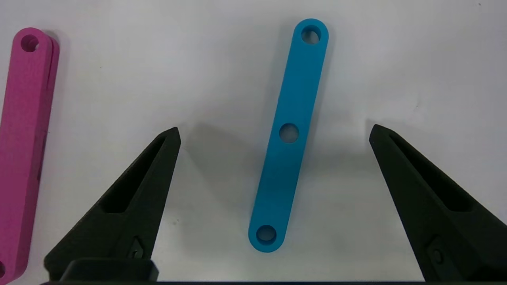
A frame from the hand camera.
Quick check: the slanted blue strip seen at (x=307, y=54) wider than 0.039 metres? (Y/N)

N

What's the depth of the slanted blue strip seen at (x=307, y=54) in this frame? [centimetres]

12.9 centimetres

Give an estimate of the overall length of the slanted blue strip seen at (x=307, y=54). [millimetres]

118 millimetres

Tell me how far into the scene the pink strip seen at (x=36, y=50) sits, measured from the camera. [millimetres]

128 millimetres

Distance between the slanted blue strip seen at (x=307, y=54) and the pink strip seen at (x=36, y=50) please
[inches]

5.4 inches

